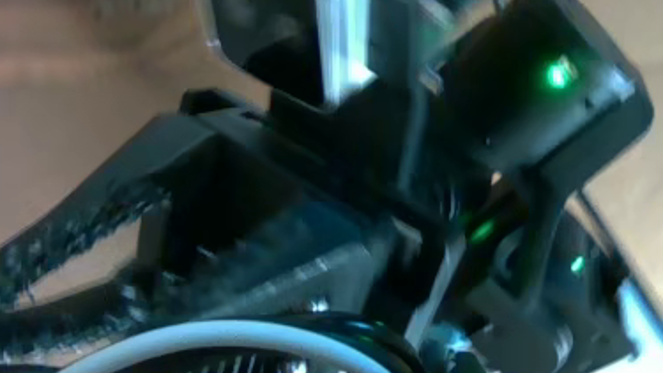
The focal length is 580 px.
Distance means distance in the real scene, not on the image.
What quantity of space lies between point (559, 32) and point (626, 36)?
2.242ft

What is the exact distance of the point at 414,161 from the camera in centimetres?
16.1

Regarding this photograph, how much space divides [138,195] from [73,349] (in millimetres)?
38

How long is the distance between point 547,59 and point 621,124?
3.7cm

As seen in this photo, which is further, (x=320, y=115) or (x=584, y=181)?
(x=584, y=181)

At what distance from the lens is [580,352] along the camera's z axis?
0.23 meters

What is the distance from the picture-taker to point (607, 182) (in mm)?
824

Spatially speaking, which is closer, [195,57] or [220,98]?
[220,98]

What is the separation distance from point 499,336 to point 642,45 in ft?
2.28

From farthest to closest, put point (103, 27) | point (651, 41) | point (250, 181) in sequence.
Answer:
point (651, 41)
point (103, 27)
point (250, 181)

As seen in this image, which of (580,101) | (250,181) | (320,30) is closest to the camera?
(320,30)

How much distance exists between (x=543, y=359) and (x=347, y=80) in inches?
5.84

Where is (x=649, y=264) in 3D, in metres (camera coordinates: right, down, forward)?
(0.496, 0.122, 0.833)

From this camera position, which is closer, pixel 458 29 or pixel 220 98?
pixel 458 29

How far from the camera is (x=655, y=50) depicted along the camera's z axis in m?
0.74

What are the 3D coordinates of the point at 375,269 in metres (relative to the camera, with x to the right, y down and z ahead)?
(0.012, 0.021, 0.146)

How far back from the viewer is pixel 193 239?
0.18 meters

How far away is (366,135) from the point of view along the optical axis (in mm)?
159

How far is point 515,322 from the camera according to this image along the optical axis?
0.22 metres

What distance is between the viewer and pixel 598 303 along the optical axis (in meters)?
0.24

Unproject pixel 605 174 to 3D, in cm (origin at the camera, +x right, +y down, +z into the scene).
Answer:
(41.6, -1.9, 82.2)

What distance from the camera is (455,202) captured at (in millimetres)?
205

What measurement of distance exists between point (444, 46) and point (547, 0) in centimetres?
7.3
